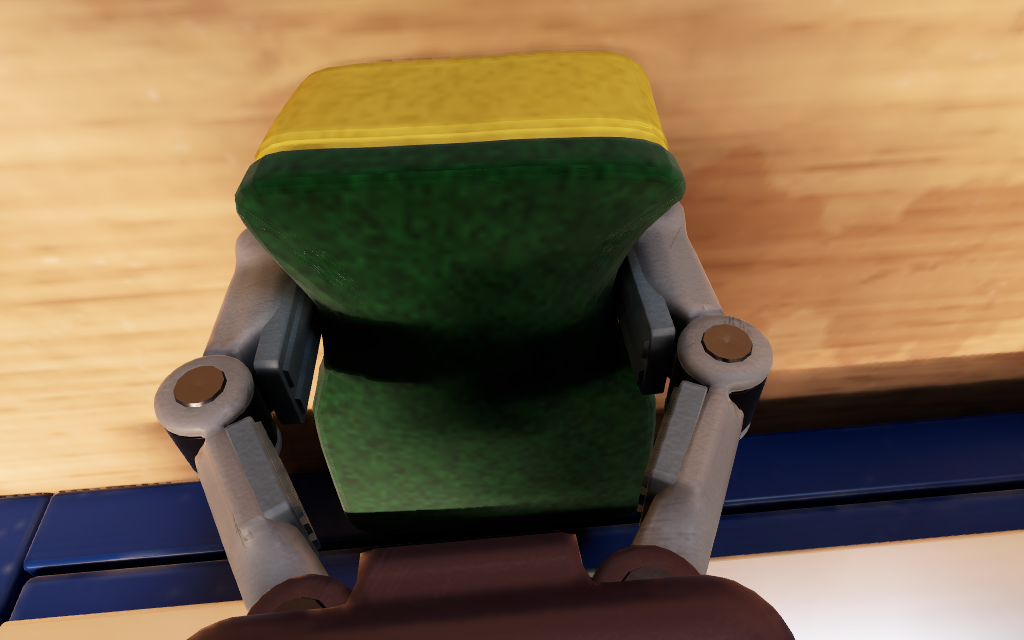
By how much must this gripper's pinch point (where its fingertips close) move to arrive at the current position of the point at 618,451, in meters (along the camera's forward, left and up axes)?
(0.015, -0.029, -0.036)

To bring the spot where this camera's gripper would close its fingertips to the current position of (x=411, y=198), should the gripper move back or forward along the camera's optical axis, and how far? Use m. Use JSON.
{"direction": "back", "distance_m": 0.032}

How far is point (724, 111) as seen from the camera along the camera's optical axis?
0.388 feet

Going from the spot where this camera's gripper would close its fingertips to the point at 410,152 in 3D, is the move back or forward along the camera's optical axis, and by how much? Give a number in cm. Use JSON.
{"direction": "back", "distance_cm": 3.1}

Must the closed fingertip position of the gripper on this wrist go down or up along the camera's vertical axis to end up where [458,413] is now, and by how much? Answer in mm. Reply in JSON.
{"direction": "down", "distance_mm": 27}

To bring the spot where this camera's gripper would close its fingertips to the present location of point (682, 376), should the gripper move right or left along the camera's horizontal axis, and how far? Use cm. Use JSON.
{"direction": "right", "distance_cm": 3.2}

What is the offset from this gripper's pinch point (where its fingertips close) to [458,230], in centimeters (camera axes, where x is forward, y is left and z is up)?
(-2.8, -0.1, 0.2)

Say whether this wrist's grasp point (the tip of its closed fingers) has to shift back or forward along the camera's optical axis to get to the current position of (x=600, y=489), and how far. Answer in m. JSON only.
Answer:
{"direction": "forward", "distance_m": 0.024}

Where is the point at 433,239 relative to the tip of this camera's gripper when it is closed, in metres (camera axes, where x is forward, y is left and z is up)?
(-0.027, 0.002, 0.001)

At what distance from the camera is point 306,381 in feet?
0.347

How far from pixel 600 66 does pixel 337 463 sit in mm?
87

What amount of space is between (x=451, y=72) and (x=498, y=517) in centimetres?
9.3

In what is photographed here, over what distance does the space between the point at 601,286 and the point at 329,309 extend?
4.3 centimetres

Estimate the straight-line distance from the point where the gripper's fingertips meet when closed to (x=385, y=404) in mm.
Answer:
29

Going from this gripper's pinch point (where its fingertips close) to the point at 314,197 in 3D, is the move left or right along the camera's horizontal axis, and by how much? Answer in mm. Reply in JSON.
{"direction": "left", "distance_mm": 17}

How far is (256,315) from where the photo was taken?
0.100m

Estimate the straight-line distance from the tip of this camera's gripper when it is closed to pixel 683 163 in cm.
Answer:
4.4

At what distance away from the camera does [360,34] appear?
0.104 meters

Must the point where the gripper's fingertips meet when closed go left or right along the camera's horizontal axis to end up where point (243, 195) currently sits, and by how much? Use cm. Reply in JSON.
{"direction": "left", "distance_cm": 2.7}

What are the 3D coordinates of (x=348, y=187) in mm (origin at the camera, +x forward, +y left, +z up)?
(86, 21, 17)
